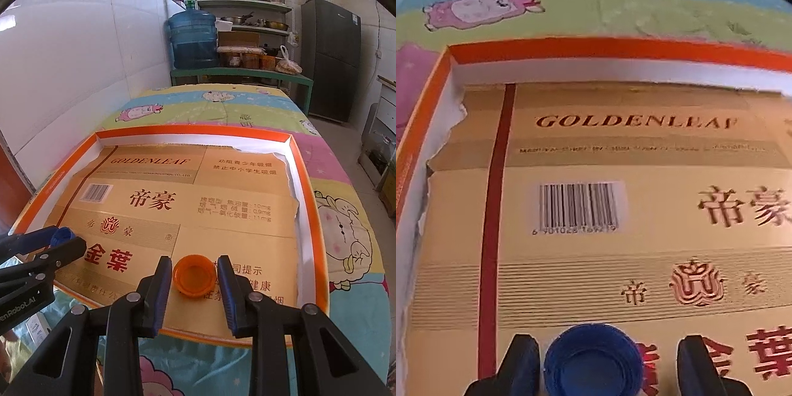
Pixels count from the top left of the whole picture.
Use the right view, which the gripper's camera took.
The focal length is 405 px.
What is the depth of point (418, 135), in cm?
16.1
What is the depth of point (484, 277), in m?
0.143
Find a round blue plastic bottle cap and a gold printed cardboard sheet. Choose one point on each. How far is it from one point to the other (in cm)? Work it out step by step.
Round blue plastic bottle cap: at (593, 375), depth ≈ 11.9 cm
Gold printed cardboard sheet: at (685, 212), depth ≈ 17.0 cm
Difference in the image plane ≈ 6.5 cm
Depth difference = 17.0 - 11.9 = 5.1 cm
Straight-line distance = √(difference in the image plane² + depth difference²) = √(6.5² + 5.1²) = 8.3 cm
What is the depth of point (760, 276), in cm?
15.6
